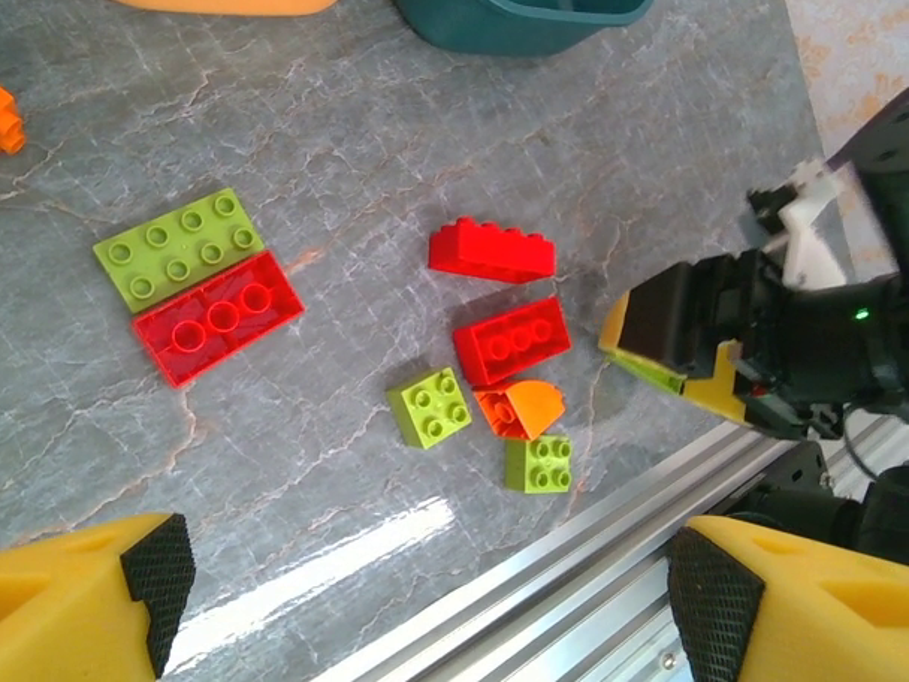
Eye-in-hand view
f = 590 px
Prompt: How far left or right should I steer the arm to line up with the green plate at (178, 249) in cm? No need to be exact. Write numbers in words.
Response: left by eleven centimetres

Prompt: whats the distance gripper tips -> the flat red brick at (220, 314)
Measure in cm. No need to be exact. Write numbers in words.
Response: eighteen centimetres

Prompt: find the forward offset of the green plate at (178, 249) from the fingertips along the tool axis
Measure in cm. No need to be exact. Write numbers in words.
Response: seventeen centimetres

